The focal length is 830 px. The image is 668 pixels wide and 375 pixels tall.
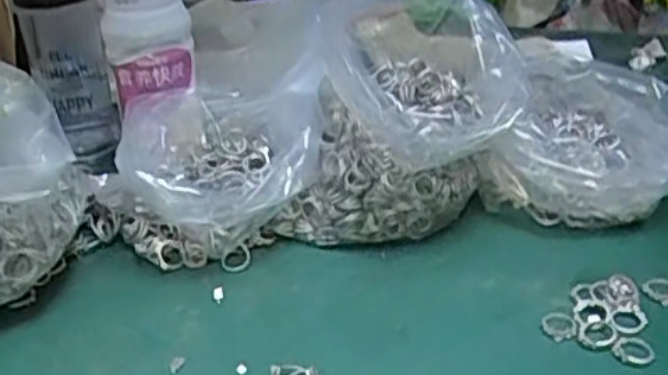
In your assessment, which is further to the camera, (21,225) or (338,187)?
(338,187)

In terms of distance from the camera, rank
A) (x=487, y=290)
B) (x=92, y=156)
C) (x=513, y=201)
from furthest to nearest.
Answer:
(x=92, y=156) → (x=513, y=201) → (x=487, y=290)

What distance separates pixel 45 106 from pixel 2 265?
0.101 meters

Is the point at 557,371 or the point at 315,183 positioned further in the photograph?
the point at 315,183

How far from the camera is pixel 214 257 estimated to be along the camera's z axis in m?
0.580

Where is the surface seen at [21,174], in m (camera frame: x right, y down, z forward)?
(-0.176, -0.007, 0.456)

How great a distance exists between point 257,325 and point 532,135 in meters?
0.236

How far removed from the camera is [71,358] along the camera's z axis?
1.630ft

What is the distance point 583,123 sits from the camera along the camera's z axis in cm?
62.5

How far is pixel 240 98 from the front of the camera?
0.645 m

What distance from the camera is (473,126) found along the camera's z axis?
55.9 cm

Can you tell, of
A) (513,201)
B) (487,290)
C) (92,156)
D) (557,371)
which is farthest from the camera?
(92,156)

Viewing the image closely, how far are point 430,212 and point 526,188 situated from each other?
8.4 centimetres

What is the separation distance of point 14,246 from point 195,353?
129mm

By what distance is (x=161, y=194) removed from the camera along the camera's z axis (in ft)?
1.805

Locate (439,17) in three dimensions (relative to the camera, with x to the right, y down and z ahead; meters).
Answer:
(0.079, -0.128, 0.632)

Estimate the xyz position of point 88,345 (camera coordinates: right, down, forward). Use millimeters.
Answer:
(-153, 98, 507)

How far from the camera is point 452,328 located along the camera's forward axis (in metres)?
0.516

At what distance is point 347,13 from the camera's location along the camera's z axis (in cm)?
62.5

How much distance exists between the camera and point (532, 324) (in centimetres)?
51.8

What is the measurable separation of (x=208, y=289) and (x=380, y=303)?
4.52 inches

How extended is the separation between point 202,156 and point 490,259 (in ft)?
0.711

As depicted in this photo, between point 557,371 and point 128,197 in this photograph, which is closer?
point 557,371
